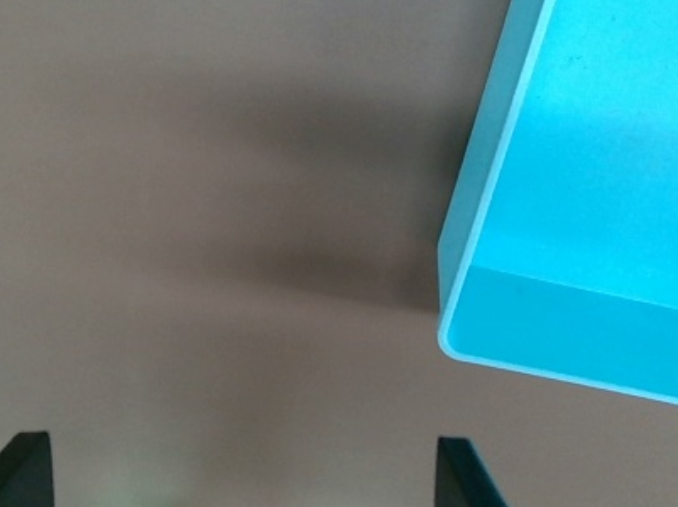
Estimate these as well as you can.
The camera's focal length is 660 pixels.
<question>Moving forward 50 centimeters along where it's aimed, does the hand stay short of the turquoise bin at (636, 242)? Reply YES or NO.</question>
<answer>NO</answer>
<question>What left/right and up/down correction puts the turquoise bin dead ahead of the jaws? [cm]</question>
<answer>Right: 22.6 centimeters / up: 1.5 centimeters</answer>
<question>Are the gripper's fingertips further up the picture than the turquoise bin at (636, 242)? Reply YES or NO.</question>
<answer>NO</answer>
